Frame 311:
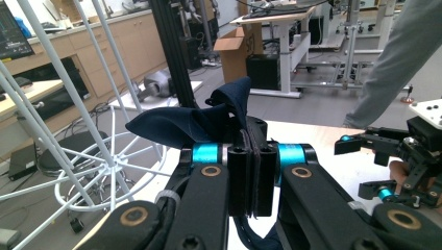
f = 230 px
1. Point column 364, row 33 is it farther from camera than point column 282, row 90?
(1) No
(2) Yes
2
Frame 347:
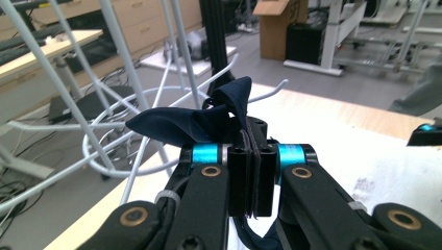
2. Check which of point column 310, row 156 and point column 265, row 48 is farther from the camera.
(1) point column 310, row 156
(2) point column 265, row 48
2
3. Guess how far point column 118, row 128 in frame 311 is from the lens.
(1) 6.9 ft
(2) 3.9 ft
1
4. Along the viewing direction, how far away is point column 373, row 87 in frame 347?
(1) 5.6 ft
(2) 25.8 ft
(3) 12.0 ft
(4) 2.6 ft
1
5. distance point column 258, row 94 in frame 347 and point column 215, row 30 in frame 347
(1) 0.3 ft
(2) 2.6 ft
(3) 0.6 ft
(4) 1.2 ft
2
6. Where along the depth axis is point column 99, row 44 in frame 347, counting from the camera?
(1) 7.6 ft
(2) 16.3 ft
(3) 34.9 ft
1
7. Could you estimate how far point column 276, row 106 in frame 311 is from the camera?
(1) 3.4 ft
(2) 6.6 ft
2
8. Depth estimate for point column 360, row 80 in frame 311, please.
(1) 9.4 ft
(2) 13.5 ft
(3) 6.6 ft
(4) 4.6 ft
3
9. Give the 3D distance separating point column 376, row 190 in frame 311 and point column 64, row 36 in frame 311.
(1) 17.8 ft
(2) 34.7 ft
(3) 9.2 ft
3
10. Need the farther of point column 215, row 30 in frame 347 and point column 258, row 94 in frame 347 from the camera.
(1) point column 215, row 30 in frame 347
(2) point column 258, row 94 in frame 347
1
